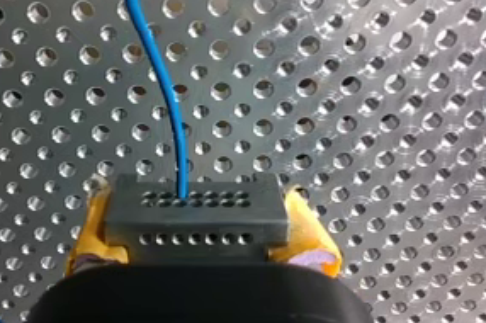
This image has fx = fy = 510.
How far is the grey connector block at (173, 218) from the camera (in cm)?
12.6
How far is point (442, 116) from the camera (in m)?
0.246
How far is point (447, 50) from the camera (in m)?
0.232
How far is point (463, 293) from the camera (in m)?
0.296
